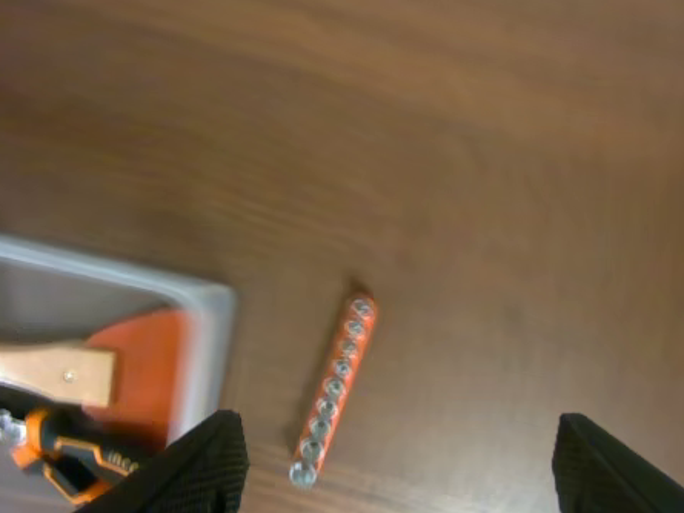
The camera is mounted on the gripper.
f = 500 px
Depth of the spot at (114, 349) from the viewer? 32.5 centimetres
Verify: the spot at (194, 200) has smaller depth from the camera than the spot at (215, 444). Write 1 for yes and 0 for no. 0
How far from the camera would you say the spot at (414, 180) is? 32.0 centimetres
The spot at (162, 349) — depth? 32.6 centimetres
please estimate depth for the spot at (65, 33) 32.3 centimetres
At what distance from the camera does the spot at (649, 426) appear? 32.0 centimetres
